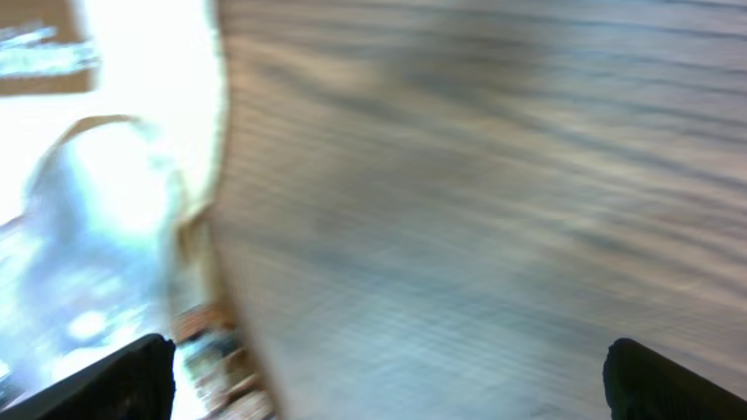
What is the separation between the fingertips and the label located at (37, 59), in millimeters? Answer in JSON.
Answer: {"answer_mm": 177}
